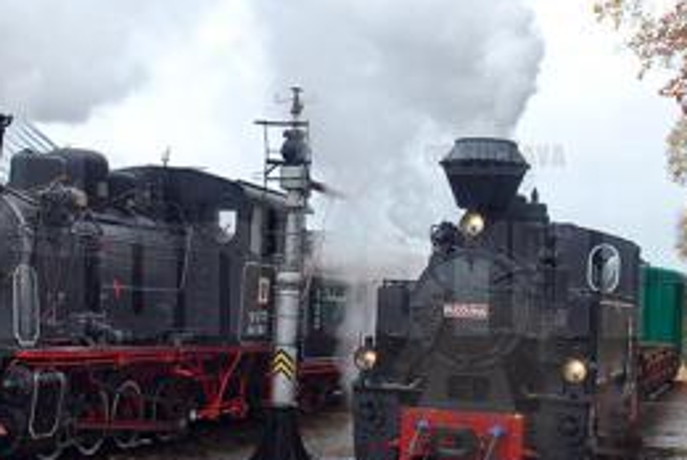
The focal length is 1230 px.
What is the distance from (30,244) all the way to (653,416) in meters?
13.6

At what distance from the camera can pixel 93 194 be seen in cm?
1406

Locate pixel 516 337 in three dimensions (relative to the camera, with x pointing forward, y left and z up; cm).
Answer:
(1134, -158, -98)

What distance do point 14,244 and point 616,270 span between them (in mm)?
6342

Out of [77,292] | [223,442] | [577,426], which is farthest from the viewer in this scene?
[223,442]

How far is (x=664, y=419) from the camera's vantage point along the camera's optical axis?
21.6 m

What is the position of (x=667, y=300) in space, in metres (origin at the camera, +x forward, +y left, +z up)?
(28.04, -7.28, -1.59)

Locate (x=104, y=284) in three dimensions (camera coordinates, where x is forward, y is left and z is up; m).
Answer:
(13.50, 2.66, -0.60)

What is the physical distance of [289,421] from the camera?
13375 mm

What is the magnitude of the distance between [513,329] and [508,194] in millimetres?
1339

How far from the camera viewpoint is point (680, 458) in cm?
1600

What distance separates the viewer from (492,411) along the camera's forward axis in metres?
11.1

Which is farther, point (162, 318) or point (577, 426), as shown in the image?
point (162, 318)

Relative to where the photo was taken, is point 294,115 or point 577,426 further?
point 294,115

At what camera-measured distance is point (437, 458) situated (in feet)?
36.1

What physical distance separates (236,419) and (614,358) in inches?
249

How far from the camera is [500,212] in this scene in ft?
39.0

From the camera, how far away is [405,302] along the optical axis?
39.1ft

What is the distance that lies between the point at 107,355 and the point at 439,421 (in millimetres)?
3837

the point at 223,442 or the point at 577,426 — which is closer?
the point at 577,426

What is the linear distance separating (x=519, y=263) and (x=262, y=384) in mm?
6760

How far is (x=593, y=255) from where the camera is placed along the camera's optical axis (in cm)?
1226

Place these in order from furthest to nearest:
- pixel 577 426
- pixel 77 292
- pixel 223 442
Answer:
1. pixel 223 442
2. pixel 77 292
3. pixel 577 426
